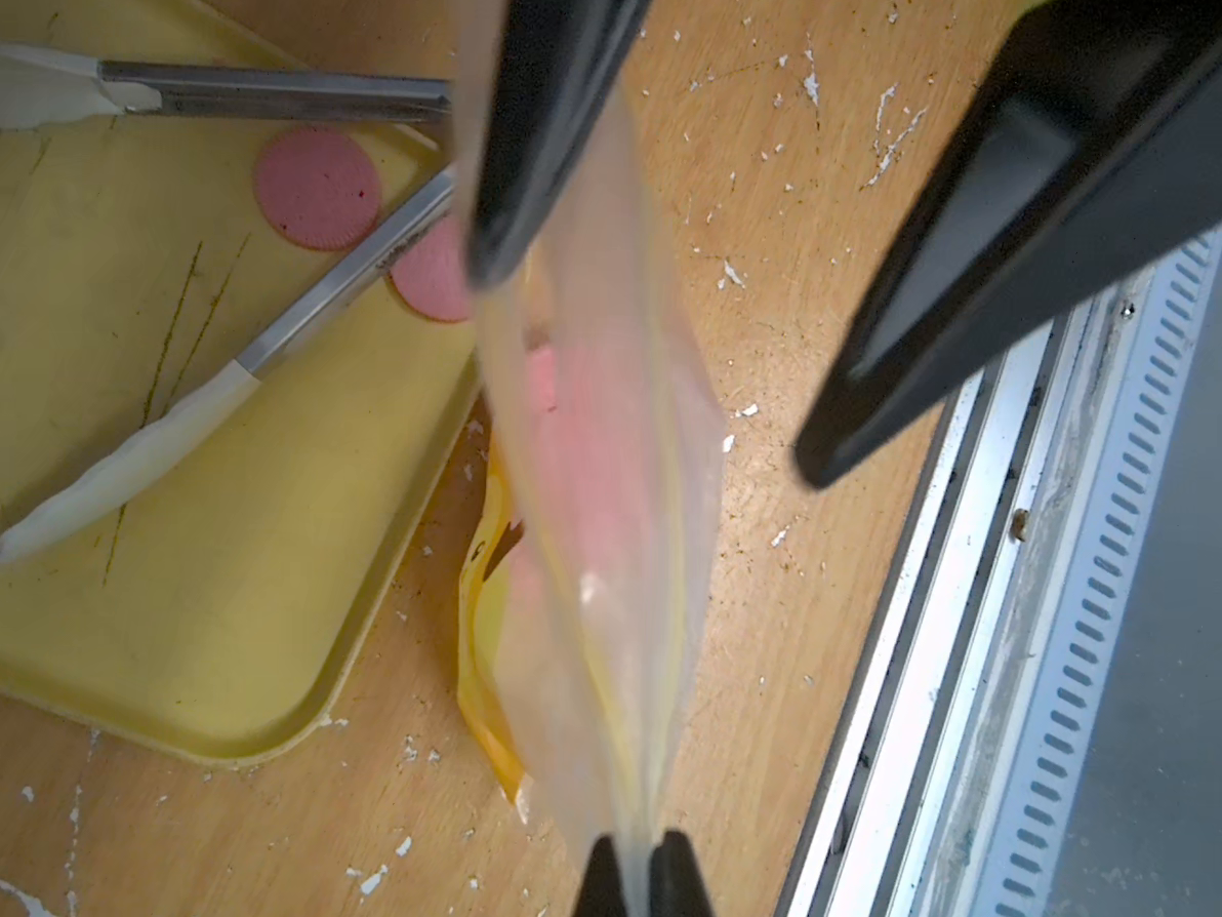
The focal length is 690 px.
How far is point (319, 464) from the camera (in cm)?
25.5
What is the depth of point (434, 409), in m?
0.269
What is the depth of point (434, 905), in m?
0.257
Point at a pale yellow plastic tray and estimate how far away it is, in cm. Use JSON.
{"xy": [43, 277], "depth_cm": 23.5}
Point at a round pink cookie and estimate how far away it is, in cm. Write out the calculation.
Pixel: (316, 183)
Edge pixels: (277, 229), (359, 147)
Size in pixels = √((359 - 277)² + (229 - 147)²) = 116 px
Physical size ≈ 4.3 cm
Distance = focal length × physical size / size in pixels = 690 × 4.3 / 116 = 25.6 cm
